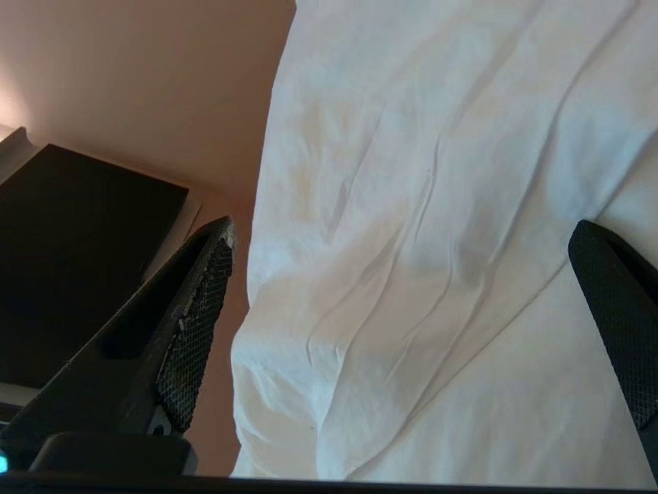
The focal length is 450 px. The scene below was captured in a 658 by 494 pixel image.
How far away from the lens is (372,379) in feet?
0.531

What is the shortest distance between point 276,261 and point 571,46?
177 millimetres

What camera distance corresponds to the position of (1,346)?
4.572ft

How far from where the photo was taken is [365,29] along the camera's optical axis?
0.631 ft

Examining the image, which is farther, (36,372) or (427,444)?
(36,372)

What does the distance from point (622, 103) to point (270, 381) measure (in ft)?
0.705

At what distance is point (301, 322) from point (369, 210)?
0.234 feet

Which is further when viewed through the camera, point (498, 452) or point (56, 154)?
point (56, 154)

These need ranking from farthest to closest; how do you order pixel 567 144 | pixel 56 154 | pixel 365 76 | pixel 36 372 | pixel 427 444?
pixel 56 154 → pixel 36 372 → pixel 365 76 → pixel 427 444 → pixel 567 144

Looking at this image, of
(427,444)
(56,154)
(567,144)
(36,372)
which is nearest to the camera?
(567,144)

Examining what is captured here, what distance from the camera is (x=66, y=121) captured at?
177.8 cm

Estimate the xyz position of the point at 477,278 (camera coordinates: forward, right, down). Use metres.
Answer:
(0.128, 0.044, 0.009)

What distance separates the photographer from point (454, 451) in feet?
0.423

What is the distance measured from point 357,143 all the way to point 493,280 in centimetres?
8.8

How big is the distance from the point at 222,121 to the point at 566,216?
2.198m

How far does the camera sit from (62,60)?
5.225 feet

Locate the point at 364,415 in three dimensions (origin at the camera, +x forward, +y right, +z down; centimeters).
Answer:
(17.1, 1.4, 6.5)

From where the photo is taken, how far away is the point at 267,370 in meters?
0.249

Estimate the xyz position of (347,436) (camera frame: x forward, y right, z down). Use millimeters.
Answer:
(187, 8, 80)

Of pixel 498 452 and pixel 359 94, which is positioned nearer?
pixel 498 452

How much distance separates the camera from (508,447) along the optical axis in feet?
0.378

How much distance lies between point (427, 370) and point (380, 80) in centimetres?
11.2

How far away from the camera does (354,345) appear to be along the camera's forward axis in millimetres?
172
